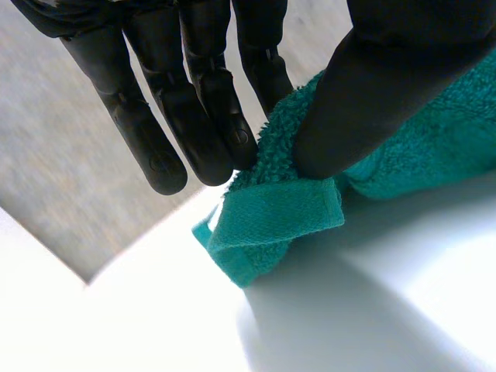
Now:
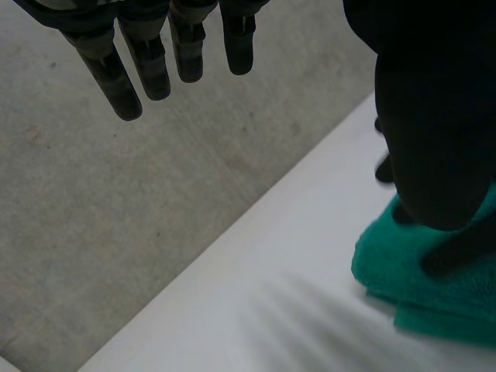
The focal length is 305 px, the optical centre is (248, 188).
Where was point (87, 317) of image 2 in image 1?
[118, 211]
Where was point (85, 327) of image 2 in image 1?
[116, 222]
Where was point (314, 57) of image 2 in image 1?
out of view
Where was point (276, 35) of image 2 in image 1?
out of view
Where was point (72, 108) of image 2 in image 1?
out of view
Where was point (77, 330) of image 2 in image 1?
[108, 223]
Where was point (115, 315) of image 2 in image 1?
[146, 214]
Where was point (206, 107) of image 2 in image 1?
out of view
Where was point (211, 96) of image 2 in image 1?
out of view
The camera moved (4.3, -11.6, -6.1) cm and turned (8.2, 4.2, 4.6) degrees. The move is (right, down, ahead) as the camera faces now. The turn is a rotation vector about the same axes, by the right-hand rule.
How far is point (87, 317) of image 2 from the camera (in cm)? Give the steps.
Same point in image 1: (118, 211)
Lens distortion: small
Without the rotation = (118, 211) rotated by (-8.2, -4.2, -4.6) degrees = (91, 269)
Parallax in y = 269 − 317 = -48 px
Pixels from centre = 269 − 188 = 81 px
Depth = (focal length × move down − pixels from centre × move ahead) / parallax = (305 × (-11.6) − 81 × (-6.1)) / (-48) = (-3538 − (-494.1)) / (-48) = -3043.9 / (-48) = 63.4 cm
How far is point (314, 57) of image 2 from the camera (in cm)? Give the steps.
Same point in image 1: out of view, so can't triangulate
Estimated depth ≈ 78.4 cm
